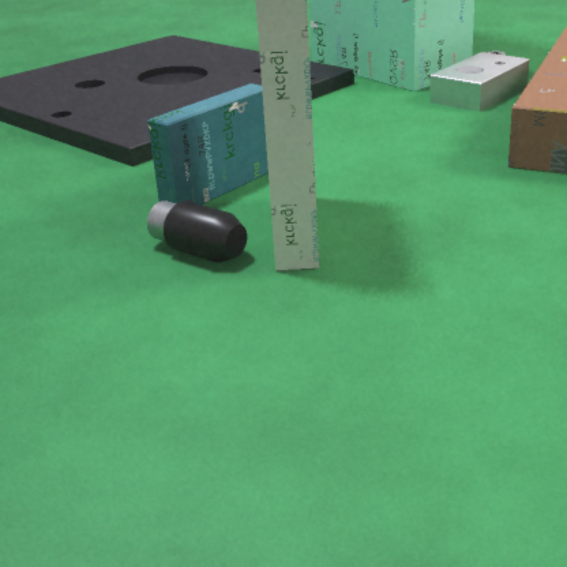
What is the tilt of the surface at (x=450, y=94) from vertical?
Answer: 0°
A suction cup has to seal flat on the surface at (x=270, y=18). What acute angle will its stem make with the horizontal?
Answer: 0°
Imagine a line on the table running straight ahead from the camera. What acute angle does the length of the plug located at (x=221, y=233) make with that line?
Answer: 52°
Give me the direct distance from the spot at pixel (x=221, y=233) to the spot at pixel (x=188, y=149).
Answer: 6.5 centimetres
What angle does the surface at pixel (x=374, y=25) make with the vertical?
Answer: 0°
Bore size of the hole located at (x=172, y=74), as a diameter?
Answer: 4.7 centimetres
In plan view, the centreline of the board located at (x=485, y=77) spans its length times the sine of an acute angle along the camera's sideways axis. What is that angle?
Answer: 42°
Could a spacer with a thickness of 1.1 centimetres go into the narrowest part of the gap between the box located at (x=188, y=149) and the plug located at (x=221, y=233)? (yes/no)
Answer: yes
